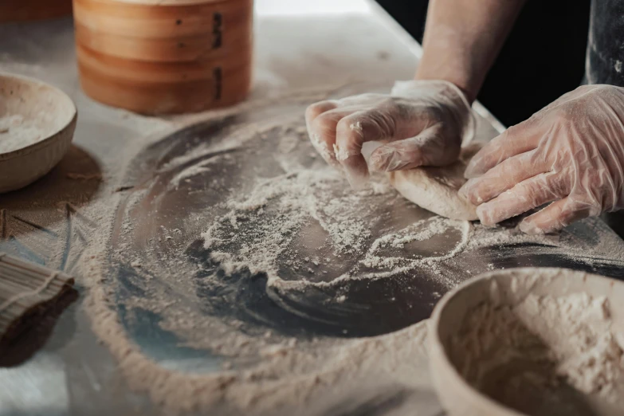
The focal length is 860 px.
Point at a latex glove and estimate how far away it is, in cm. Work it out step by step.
Location: (393, 125)
Edges: (310, 138), (472, 117)
Apparent size = sqrt((472 - 310)^2 + (138 - 117)^2) = 163 px
True size: about 15.5 cm
Distance from the camera = focal length * true size / apparent size = 860 * 15.5 / 163 = 81.8 cm
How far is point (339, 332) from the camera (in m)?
0.667
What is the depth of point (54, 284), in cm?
67.5
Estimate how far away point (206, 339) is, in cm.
65.4
